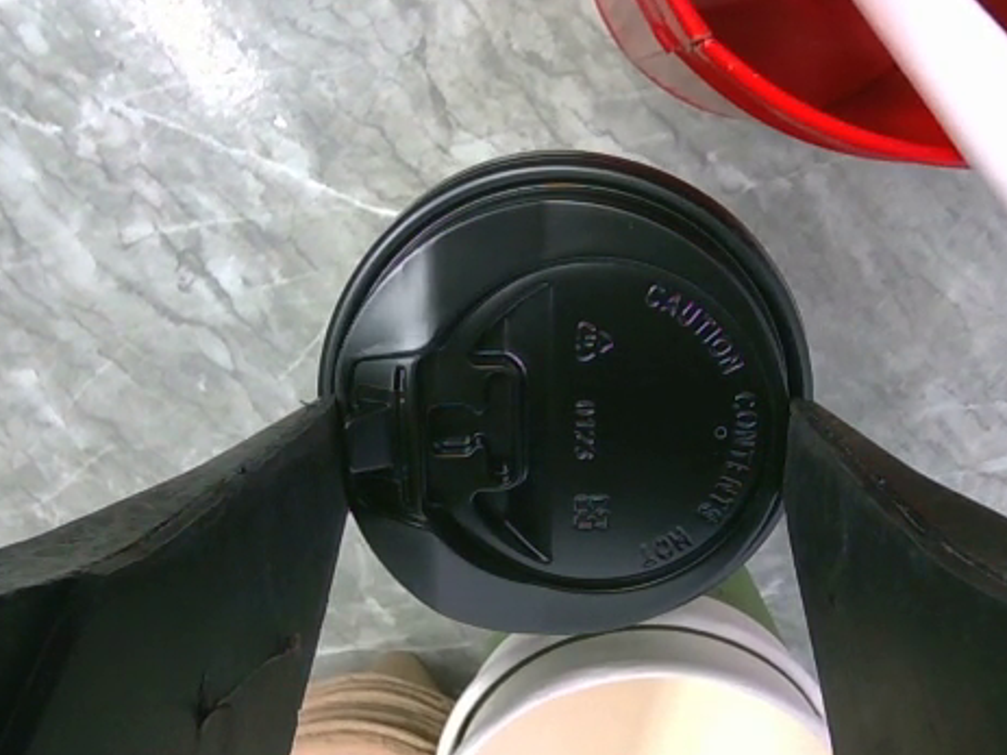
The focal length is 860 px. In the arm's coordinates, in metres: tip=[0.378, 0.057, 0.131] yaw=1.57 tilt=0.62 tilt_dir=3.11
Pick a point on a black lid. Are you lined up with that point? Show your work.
Black lid: pixel (566, 362)
Going straight down, the gripper lands at: (564, 418)
Offset right in the picture ≈ 0.001 m
Offset up in the picture ≈ 0.011 m
Picture right, in the arm's axes = (cos(yaw), sin(yaw)) = (cos(1.57), sin(1.57)) = (0.001, 1.000)
Picture up, in the arm's axes = (-sin(yaw), cos(yaw)) = (-1.000, 0.001)
Move = offset right · picture right + offset up · picture up = 0.001 · (0.001, 1.000) + 0.011 · (-1.000, 0.001) = (-0.011, 0.001) m
Target = tip + move = (0.378, 0.057) + (-0.011, 0.001) = (0.367, 0.058) m
Length of the move = √((-0.011)² + 0.001²) = 0.011 m
Lined up (within 0.02 m)? 0.011 < 0.02, so yes
